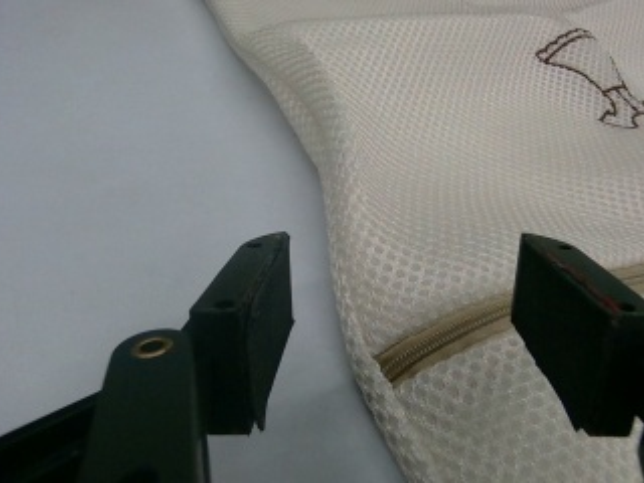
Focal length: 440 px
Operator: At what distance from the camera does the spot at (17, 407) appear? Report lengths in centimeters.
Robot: 12.0
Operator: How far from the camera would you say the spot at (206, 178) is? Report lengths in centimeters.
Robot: 18.4
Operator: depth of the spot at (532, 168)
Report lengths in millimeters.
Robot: 195
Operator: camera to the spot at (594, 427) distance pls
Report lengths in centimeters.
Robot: 6.8
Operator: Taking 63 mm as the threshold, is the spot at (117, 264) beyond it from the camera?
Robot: Yes
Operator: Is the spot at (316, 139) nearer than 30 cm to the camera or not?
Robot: Yes
